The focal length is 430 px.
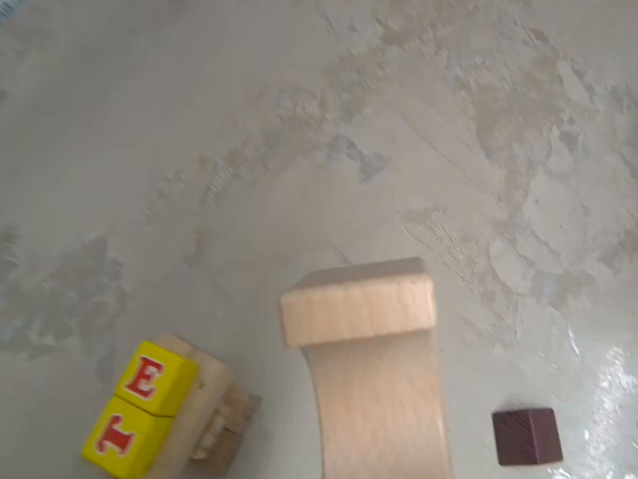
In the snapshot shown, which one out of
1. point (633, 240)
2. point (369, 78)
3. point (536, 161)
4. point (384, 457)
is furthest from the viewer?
point (369, 78)

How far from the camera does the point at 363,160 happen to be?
1.205 ft

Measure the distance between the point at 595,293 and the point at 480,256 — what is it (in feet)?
0.281

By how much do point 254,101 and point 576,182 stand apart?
0.296 meters

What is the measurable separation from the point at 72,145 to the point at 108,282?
146 millimetres

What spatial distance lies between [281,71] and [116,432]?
0.313 meters

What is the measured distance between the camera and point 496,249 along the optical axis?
31.0cm

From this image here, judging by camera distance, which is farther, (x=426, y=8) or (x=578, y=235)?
(x=426, y=8)

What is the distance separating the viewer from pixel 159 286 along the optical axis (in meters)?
0.364

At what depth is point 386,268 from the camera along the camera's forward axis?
9.2 centimetres

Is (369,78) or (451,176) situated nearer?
(451,176)

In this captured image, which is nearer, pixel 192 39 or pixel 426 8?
pixel 426 8

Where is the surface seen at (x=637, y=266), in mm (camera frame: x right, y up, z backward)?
(235, -18, -279)

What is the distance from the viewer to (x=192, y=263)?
0.366m

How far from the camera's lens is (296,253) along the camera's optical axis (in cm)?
34.8

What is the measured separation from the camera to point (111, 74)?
0.471 meters

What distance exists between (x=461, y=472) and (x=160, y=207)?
0.306 meters

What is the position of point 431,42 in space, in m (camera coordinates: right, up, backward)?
(0.111, 0.179, -0.401)

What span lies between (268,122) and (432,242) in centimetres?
18.6

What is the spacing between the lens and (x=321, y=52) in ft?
1.396

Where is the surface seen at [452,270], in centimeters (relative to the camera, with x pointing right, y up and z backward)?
(10.2, -2.2, -31.2)

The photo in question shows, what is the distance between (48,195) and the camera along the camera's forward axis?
1.395 feet

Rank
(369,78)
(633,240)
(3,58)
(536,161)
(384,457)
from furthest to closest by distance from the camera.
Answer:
(3,58) > (369,78) > (536,161) > (633,240) > (384,457)
